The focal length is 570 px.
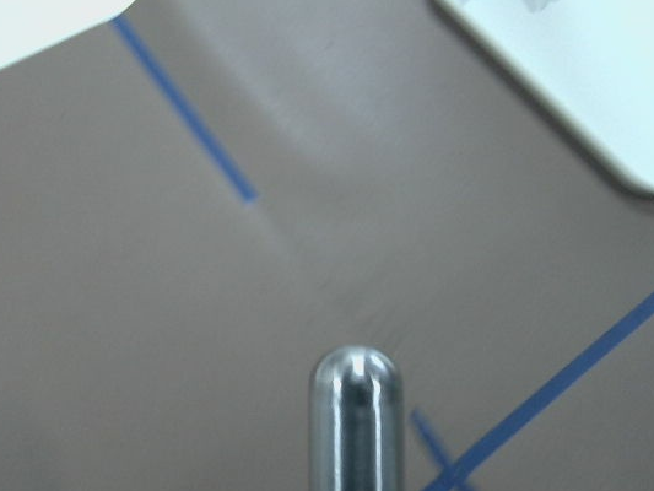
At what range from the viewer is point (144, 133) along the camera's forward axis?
1.359 feet

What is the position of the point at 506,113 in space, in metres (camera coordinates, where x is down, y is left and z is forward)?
(-0.101, -0.137, 0.442)

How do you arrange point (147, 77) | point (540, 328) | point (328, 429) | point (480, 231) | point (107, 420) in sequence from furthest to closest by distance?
point (147, 77) > point (480, 231) > point (540, 328) > point (107, 420) > point (328, 429)

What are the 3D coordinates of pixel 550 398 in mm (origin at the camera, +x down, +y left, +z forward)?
(92, -134, 342)

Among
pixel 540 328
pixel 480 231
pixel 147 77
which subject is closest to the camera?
pixel 540 328

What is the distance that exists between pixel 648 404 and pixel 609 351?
0.037m

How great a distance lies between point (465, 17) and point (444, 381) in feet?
0.927

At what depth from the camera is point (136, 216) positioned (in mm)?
385

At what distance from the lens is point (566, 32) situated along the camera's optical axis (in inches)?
17.73

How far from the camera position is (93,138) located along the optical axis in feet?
1.339

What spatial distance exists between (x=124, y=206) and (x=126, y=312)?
0.253 feet

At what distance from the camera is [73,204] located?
385 millimetres

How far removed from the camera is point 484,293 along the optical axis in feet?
1.219

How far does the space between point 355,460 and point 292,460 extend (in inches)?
8.11

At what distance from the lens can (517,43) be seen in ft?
1.456

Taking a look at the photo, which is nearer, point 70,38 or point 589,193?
point 589,193

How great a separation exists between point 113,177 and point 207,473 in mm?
210

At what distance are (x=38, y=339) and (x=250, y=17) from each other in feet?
0.936

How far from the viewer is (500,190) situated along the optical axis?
406 millimetres

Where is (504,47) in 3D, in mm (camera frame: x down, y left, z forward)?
(-151, -136, 443)

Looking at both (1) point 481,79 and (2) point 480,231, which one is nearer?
(2) point 480,231

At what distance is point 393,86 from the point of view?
43.5cm
